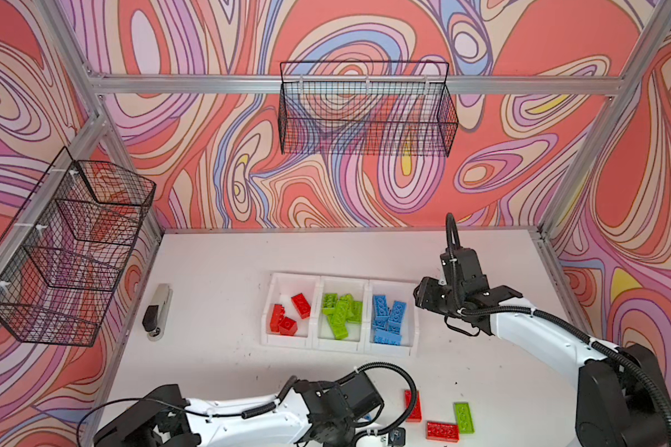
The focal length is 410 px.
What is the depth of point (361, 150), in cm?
109.1
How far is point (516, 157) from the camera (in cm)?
111.1
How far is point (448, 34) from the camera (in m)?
0.884
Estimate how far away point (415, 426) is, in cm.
86.2
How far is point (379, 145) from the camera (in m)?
1.081
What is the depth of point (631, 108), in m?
0.940
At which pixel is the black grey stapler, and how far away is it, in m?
(154, 319), 0.982 m
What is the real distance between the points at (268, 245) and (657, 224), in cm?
95.3
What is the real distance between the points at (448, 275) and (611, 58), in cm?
65.9
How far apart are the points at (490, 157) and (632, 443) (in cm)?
81.9
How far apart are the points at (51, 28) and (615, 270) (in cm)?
133.6
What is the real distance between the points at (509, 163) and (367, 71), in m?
0.471
